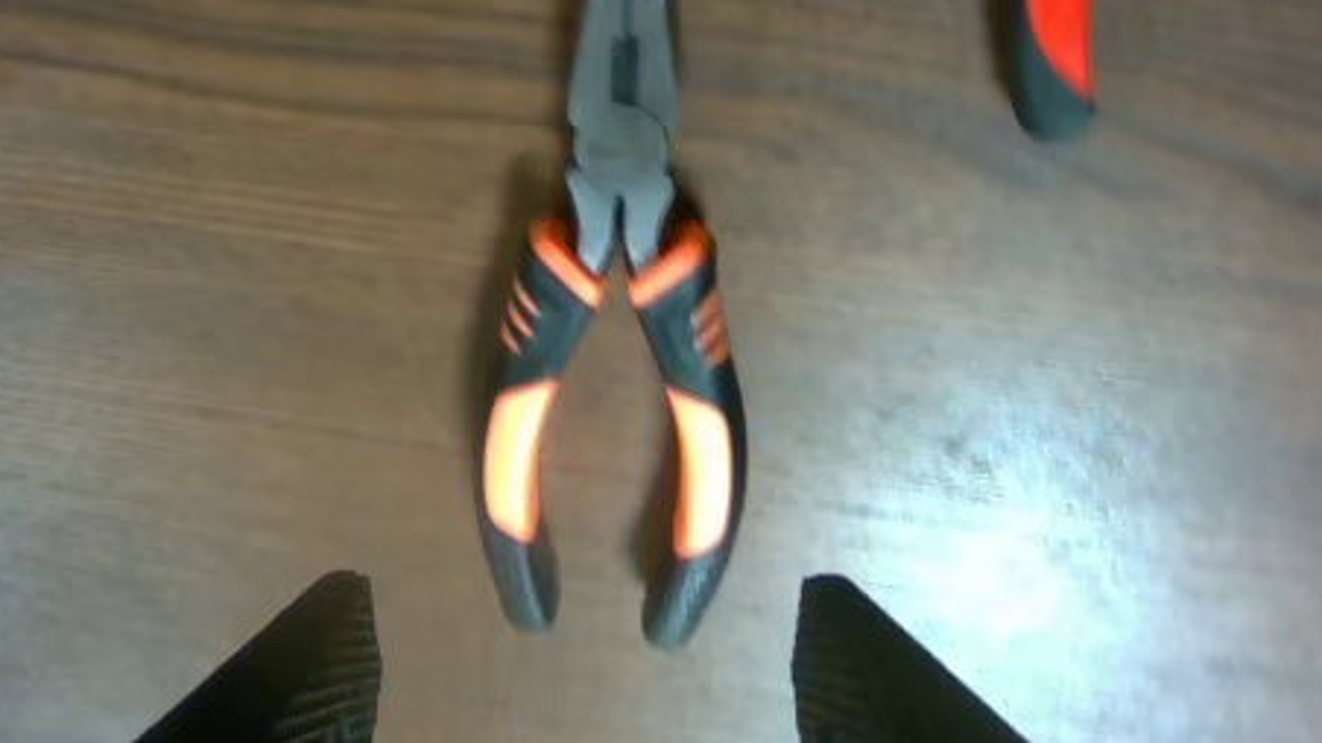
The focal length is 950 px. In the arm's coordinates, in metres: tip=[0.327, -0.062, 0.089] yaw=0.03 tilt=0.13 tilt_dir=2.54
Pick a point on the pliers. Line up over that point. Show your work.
Pliers: at (624, 83)
Spot straight below the gripper: (629, 306)
Gap right in the image ≈ -0.002 m
Gap up in the image ≈ 0.040 m
Image right, in the arm's axes = (cos(yaw), sin(yaw)) = (cos(0.03), sin(0.03)) = (1.000, 0.030)
Image up, in the arm's axes = (-sin(yaw), cos(yaw)) = (-0.030, 1.000)
Move = gap right × image right + gap up × image up = -0.002 × (1.000, 0.030) + 0.040 × (-0.030, 1.000) = (-0.003, 0.040) m
Goal = tip + move = (0.327, -0.062) + (-0.003, 0.040) = (0.324, -0.022) m
Length of the move = √((-0.003)² + 0.040²) = 0.040 m
Lined up before moving (within 0.02 m)? 0.040 ≥ 0.02, so no
